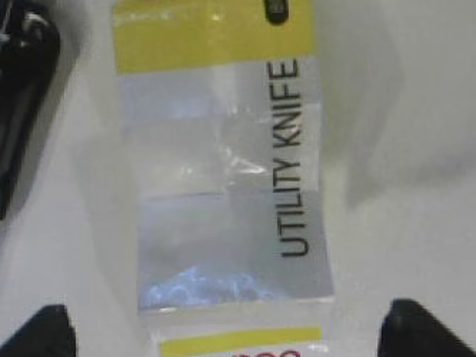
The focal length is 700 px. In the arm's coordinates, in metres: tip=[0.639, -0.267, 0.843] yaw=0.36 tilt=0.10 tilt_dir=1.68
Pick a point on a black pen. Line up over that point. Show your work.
Black pen: pixel (19, 46)
Going straight down, the gripper lands at: (219, 269)
Gap right in the image ≈ -0.040 m
Gap up in the image ≈ 0.041 m
Image right, in the arm's axes = (cos(yaw), sin(yaw)) = (cos(0.36), sin(0.36)) = (0.936, 0.352)
Image up, in the arm's axes = (-sin(yaw), cos(yaw)) = (-0.352, 0.936)
Move = gap right · image right + gap up · image up = -0.040 · (0.936, 0.352) + 0.041 · (-0.352, 0.936) = (-0.052, 0.024) m
Target = tip + move = (0.639, -0.267) + (-0.052, 0.024) = (0.587, -0.243) m
Distance to move = √((-0.052)² + 0.024²) = 0.057 m
Already lined up (within 0.02 m)? 0.057 ≥ 0.02, so no
